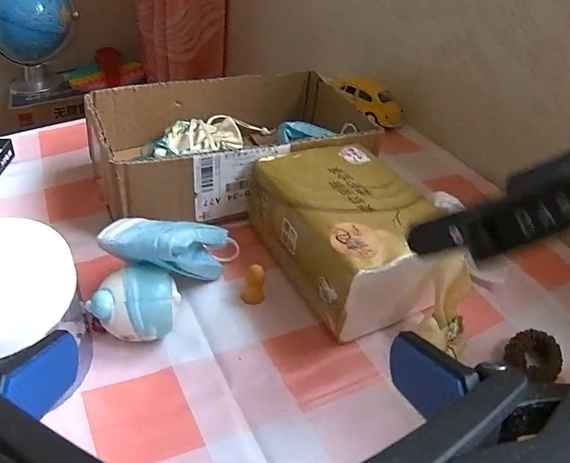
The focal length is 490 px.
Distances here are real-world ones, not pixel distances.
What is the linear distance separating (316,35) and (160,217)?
0.476 m

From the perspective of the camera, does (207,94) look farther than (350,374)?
Yes

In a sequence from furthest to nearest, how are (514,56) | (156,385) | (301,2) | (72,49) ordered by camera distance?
(72,49)
(301,2)
(514,56)
(156,385)

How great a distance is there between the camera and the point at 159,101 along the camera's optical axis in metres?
0.429

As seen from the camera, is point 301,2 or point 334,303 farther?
point 301,2

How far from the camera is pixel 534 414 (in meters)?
0.081

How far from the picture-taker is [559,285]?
0.353 metres

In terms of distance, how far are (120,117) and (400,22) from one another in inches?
13.84

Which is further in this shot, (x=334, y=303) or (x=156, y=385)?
(x=334, y=303)

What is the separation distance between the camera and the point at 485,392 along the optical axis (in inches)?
3.31

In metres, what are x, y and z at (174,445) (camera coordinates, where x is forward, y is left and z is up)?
(0.228, 0.054, -0.110)

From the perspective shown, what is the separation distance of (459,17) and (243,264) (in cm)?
35.3

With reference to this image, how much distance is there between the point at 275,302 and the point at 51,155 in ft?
0.941

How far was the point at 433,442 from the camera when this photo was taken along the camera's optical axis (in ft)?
0.224

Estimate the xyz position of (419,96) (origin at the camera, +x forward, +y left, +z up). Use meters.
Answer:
(0.549, -0.163, 0.159)

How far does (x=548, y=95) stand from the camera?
39.7 centimetres

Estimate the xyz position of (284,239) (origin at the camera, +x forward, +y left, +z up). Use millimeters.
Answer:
(325, 0, -5)

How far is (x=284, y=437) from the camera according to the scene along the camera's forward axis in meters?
0.239

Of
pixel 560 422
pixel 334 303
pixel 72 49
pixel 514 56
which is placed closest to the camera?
pixel 560 422

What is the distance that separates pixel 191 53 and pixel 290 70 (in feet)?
0.837

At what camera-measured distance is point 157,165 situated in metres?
0.319

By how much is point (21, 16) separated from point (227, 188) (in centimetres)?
86.1

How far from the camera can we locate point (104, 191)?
1.228 feet
